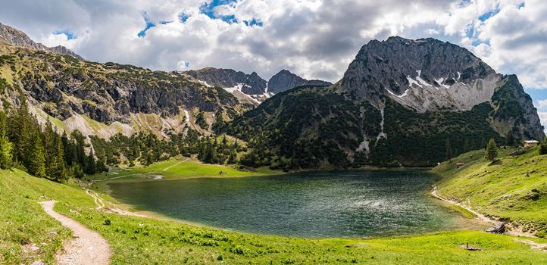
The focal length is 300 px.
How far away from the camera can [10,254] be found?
64.1ft

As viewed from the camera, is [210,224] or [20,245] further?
[210,224]

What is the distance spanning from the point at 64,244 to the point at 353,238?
2151 inches

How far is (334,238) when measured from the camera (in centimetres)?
6506

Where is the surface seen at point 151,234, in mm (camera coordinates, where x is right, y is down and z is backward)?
(-14627, 12258, -36062)

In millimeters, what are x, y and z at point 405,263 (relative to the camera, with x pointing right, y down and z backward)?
(14773, 14604, -33500)

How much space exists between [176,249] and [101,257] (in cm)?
715

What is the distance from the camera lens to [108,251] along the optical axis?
26.4m

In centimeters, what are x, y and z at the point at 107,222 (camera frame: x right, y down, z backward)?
(-2149, 1170, -3875)

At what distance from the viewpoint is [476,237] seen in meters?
54.8

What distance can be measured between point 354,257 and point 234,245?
46.4 ft

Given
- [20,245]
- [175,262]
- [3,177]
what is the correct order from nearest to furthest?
[20,245]
[175,262]
[3,177]

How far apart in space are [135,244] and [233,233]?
20.7 metres

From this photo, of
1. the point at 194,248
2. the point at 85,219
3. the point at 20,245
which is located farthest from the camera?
the point at 85,219

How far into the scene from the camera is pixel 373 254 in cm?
3772

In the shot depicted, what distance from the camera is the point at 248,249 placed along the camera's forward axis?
33.8 m

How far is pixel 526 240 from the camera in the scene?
51.3m

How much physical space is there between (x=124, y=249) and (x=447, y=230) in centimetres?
6808

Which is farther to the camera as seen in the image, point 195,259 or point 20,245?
point 195,259

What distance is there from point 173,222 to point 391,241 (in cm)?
4726

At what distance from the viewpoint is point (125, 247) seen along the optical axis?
1120 inches

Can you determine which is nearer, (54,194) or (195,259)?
(195,259)

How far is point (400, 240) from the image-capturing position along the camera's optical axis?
58.2 meters
